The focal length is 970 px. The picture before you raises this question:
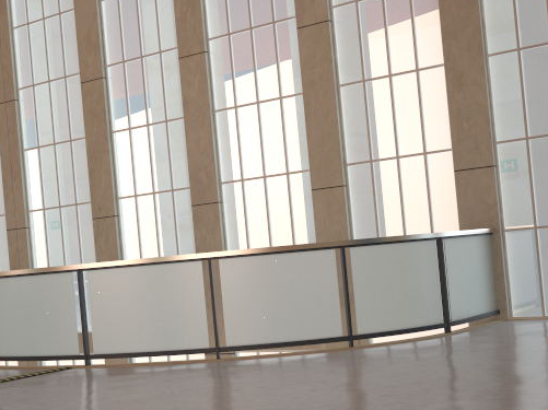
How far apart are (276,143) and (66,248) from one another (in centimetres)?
712

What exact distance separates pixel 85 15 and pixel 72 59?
1225 mm

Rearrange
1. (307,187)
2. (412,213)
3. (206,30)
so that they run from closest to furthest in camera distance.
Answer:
(412,213) → (307,187) → (206,30)

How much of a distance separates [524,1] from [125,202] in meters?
10.8

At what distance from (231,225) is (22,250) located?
700 cm

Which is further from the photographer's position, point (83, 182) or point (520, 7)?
point (83, 182)

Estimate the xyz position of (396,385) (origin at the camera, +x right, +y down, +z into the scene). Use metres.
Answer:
(1.43, 2.11, 11.35)

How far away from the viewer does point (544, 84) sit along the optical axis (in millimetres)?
18302

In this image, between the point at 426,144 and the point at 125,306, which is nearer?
the point at 125,306

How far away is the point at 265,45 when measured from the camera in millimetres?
21727

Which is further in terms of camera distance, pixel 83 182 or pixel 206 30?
pixel 83 182

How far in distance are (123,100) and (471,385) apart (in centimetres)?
1523

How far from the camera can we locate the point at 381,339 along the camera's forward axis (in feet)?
66.2

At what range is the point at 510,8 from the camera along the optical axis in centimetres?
1865

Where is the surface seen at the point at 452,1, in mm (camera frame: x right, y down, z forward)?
(3432, -3927, 19130)

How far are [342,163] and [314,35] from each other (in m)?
2.81

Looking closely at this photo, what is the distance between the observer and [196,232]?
22683 mm

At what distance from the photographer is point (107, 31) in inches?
959

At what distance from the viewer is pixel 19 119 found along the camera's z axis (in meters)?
26.1

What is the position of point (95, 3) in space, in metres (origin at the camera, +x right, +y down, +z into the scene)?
(-4.50, -5.07, 24.39)

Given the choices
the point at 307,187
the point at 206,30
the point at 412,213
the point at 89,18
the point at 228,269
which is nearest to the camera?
the point at 228,269

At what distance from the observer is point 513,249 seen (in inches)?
733

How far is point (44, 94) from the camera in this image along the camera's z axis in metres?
25.7
